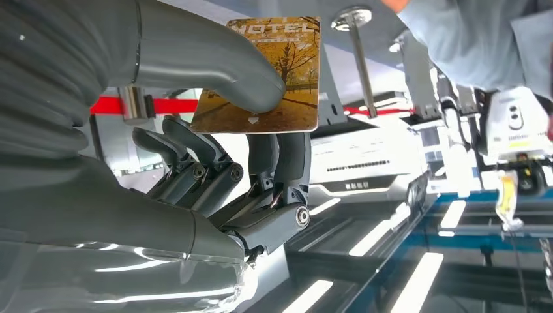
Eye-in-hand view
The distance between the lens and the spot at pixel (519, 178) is 1.24 metres.
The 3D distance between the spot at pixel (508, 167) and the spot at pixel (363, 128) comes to 0.78 metres.
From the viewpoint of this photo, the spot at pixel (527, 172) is 1.21 metres away.
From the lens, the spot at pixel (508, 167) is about 1.25 metres away.
